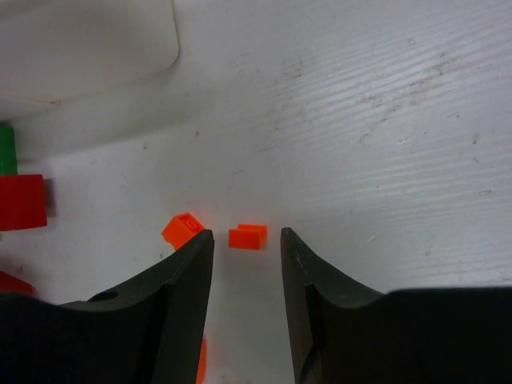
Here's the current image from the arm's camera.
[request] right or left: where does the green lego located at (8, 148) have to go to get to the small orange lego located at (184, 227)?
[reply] right
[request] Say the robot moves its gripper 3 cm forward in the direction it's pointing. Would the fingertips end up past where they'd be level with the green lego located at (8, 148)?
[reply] no
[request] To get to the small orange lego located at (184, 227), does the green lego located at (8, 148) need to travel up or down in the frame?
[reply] down
